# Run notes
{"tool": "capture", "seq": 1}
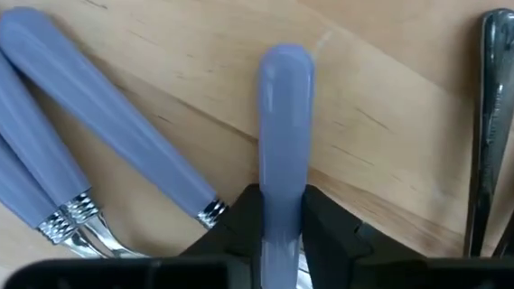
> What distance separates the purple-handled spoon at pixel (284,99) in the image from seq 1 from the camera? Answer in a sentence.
The depth at the purple-handled spoon at pixel (284,99) in the image from seq 1 is 8.2 centimetres.
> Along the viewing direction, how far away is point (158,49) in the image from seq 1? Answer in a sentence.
Looking through the camera, point (158,49) in the image from seq 1 is about 8.7 centimetres away.
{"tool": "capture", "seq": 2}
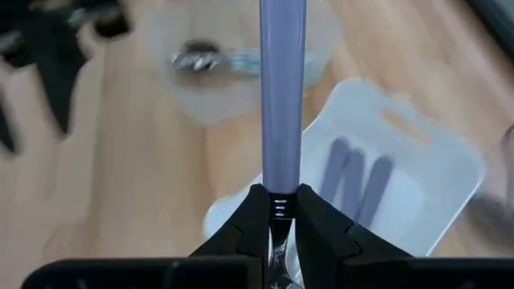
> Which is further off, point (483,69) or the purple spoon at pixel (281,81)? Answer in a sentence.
Between point (483,69) and the purple spoon at pixel (281,81), the object deeper in the scene is point (483,69).
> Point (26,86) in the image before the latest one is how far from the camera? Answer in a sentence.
Measured from the camera, point (26,86) in the image before the latest one is 8.8 centimetres away.
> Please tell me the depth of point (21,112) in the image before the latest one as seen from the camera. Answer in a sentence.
Point (21,112) in the image before the latest one has a depth from the camera of 8.4 centimetres.
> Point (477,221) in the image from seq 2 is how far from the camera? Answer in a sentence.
The distance from the camera to point (477,221) in the image from seq 2 comes out to 28.0 centimetres.
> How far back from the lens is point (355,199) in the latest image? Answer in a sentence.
The distance from the camera to point (355,199) in the latest image comes out to 29.1 centimetres.
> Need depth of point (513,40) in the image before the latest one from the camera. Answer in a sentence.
Point (513,40) in the image before the latest one lies at roughly 8.1 centimetres from the camera.
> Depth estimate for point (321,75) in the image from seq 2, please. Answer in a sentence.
The photo places point (321,75) in the image from seq 2 at a depth of 37.8 centimetres.
